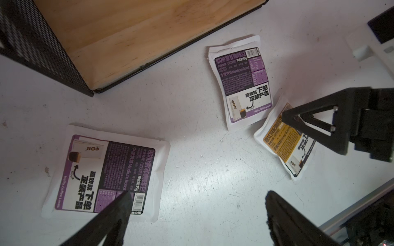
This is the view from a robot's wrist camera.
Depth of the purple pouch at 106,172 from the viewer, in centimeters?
16.4 centimeters
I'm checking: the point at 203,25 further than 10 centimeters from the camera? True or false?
true
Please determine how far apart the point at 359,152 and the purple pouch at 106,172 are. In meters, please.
0.467 meters
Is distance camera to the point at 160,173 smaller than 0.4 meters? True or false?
true
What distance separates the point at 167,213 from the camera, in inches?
7.5 inches
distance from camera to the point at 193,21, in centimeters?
19.1 centimeters
